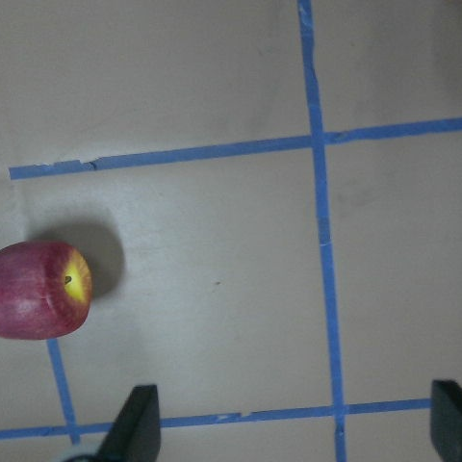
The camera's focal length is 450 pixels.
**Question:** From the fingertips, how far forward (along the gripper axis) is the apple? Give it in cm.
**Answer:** About 15.7 cm

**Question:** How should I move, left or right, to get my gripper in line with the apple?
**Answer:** Left

